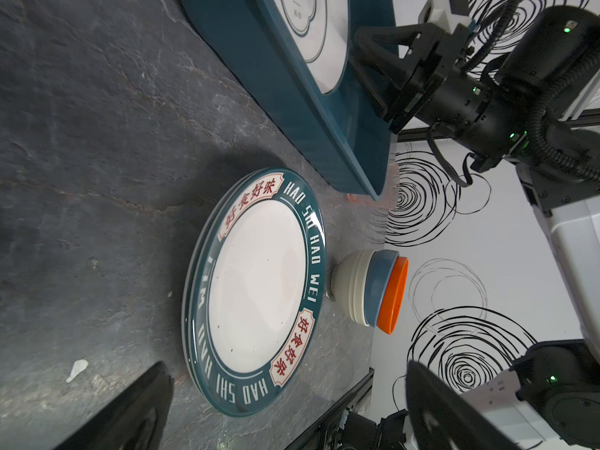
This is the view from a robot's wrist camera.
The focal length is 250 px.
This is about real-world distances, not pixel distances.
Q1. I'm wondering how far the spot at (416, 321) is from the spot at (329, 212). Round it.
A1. 21 inches.

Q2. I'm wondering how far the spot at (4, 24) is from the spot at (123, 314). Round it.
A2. 5 inches.

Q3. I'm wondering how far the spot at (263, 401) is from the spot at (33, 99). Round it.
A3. 10 inches.

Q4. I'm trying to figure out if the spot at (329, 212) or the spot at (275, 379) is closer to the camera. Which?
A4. The spot at (275, 379).

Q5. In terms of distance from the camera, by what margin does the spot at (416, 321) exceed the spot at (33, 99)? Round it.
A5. 26 inches.

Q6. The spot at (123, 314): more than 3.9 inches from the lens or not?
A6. Yes.

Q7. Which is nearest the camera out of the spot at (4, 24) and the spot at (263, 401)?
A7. The spot at (4, 24).

